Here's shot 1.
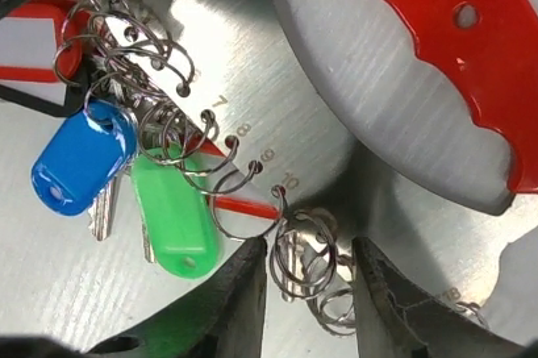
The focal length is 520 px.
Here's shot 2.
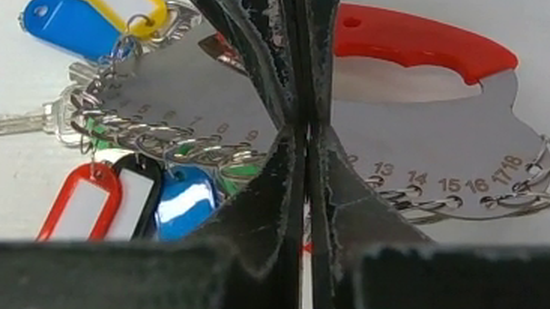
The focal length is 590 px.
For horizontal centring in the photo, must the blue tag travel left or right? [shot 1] Right.
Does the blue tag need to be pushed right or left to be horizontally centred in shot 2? Right.
